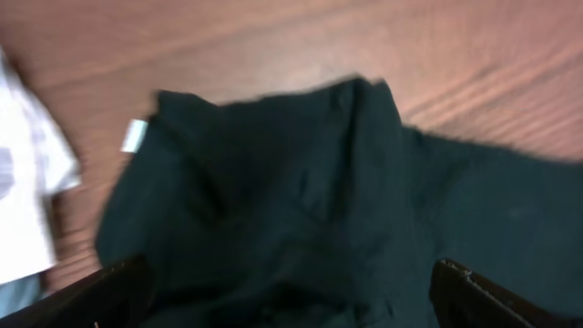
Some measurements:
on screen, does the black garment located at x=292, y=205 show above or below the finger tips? above
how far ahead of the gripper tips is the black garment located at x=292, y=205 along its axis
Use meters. 0.121 meters
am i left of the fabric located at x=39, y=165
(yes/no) no
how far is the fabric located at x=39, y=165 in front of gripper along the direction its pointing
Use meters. 0.108 meters
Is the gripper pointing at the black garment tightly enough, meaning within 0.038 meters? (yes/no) no
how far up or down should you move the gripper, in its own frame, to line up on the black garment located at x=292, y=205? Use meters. down by 0.057 meters
